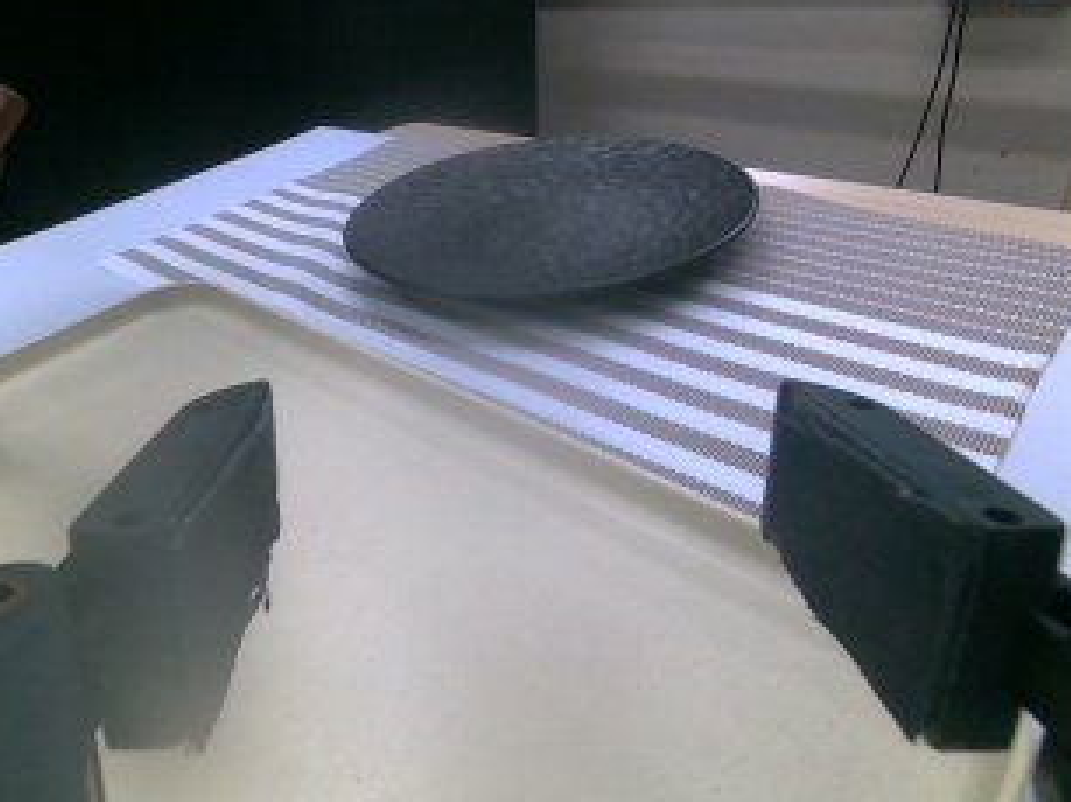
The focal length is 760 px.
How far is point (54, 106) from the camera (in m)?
0.75
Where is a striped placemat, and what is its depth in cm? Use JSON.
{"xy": [901, 309], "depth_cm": 30.3}
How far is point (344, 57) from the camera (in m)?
1.04
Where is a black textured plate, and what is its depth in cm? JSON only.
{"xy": [554, 215], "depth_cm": 41.0}
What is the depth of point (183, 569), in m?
0.07
